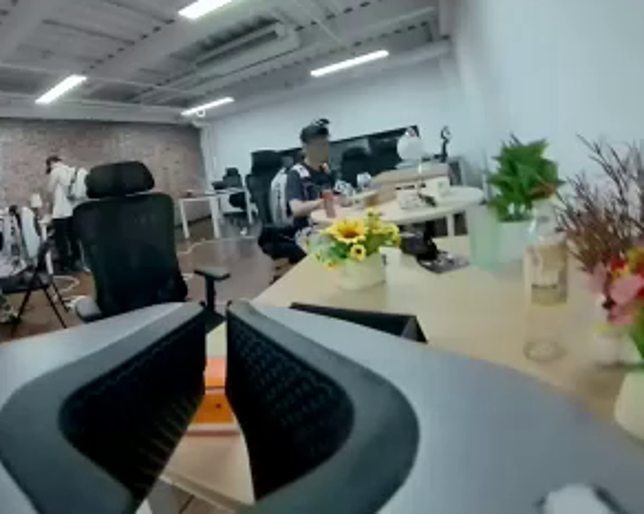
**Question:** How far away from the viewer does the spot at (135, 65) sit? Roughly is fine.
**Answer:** 323 centimetres

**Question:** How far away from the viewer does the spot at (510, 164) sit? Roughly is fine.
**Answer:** 81 centimetres

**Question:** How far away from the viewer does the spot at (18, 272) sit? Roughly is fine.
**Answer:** 198 centimetres

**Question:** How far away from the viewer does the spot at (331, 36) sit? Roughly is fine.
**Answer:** 419 centimetres

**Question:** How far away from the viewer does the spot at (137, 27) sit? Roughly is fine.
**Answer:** 277 centimetres

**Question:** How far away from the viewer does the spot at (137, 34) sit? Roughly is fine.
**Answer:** 291 centimetres

